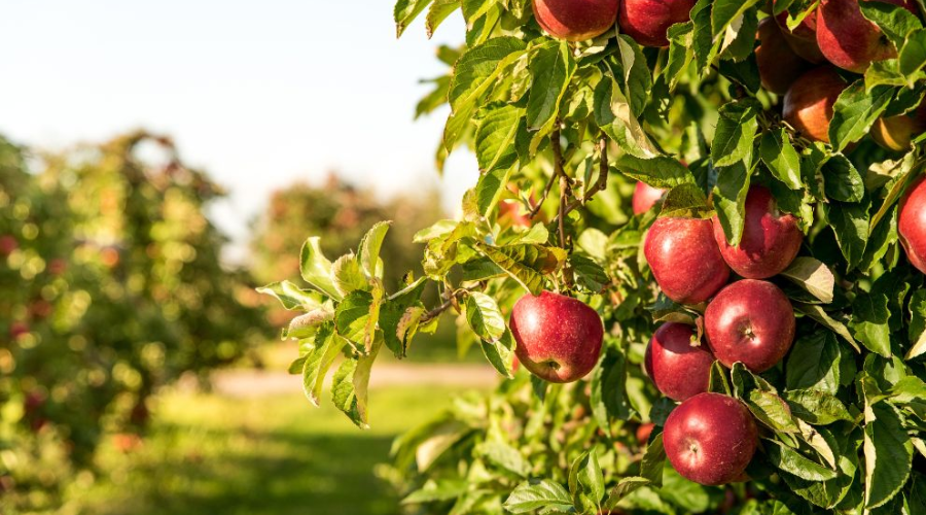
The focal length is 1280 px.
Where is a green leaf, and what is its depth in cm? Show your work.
Location: (885, 453)
Opposite edges: (884, 503), (886, 403)
Size in the image = √((886 − 884)² + (503 − 403)²) = 100 px
Real size ≈ 7.8 cm
Distance from the camera = focal length × real size ÷ size in the image = 1280 × 7.8 ÷ 100 = 99.8 cm
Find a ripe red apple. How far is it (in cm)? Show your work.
Location: (556, 336)
Opposite edges: (515, 303), (594, 367)
Size in the image = √((594 − 515)² + (367 − 303)²) = 102 px
Real size ≈ 8.6 cm
Distance from the camera = focal length × real size ÷ size in the image = 1280 × 8.6 ÷ 102 = 107.9 cm
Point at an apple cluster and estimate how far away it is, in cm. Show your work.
Location: (727, 328)
Opposite edges: (699, 482), (750, 187)
Size in the image = √((750 − 699)² + (482 − 187)²) = 299 px
Real size ≈ 24.2 cm
Distance from the camera = focal length × real size ÷ size in the image = 1280 × 24.2 ÷ 299 = 103.6 cm
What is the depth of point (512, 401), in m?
1.561
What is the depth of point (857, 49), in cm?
99.6
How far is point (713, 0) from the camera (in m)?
0.955
